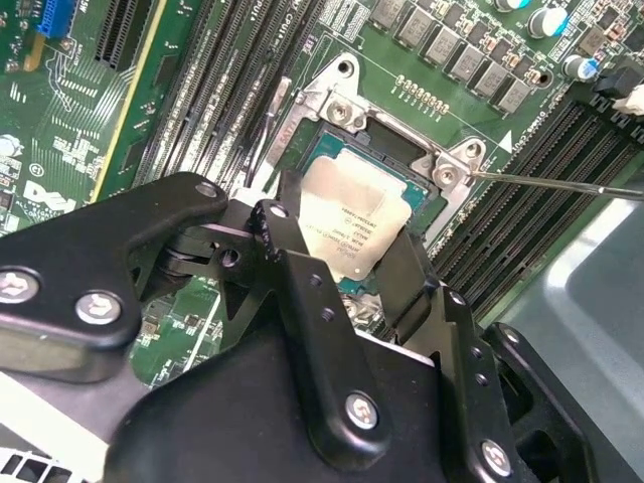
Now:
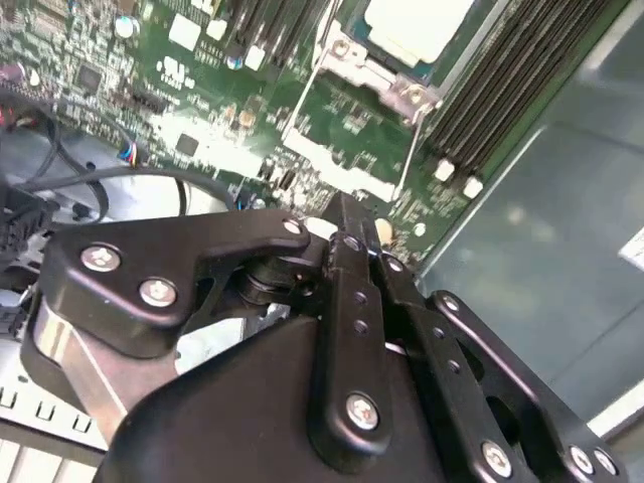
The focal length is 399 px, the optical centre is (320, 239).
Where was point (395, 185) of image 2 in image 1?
hidden
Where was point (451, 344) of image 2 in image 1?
on the gripper
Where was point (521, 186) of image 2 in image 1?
hidden
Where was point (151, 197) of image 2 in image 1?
hidden
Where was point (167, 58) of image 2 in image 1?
hidden
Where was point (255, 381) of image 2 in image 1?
on the gripper
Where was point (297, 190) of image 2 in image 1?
hidden
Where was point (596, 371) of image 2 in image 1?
out of view
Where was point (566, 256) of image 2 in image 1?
out of view
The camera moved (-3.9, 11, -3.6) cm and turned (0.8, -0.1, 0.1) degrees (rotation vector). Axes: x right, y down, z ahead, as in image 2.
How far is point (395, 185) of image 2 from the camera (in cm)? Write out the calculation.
Match in image 1: hidden, so can't triangulate
Depth ≈ 24.0 cm
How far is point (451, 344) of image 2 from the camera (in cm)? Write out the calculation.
Match in image 1: it moves with the camera, so can't triangulate
Depth ≈ 9.3 cm
